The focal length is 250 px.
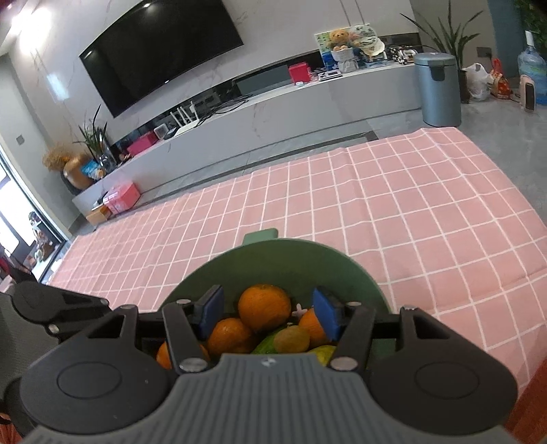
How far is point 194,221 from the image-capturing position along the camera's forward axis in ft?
1.476

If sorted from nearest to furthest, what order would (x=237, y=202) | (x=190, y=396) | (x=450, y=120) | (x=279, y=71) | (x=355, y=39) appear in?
(x=190, y=396) → (x=237, y=202) → (x=450, y=120) → (x=355, y=39) → (x=279, y=71)

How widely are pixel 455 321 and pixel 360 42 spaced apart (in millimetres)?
1667

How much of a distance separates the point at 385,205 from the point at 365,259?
0.087m

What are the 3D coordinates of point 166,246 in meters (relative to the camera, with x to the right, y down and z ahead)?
(-0.183, 0.029, 0.426)

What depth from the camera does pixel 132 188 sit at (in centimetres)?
186.2

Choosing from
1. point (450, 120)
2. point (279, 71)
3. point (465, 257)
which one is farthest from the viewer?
point (279, 71)

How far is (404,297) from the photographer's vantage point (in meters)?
0.208

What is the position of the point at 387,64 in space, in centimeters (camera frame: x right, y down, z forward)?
(71.4, -101.6, 120.2)

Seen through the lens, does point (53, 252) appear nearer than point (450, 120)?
No

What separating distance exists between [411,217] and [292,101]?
1345 millimetres

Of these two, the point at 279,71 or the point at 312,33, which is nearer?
the point at 312,33

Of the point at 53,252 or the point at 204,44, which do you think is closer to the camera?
the point at 204,44

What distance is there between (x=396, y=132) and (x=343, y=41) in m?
0.688

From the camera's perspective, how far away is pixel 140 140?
179.5 centimetres

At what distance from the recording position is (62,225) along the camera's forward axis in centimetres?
213.3

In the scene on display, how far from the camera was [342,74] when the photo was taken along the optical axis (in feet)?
4.199

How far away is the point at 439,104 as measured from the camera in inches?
38.41

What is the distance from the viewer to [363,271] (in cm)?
15.6

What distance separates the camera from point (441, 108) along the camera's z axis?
3.221 feet

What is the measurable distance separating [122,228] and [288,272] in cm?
53.3

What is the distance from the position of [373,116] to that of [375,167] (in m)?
1.277

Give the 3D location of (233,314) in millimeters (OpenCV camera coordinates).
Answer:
(-36, 82, 240)
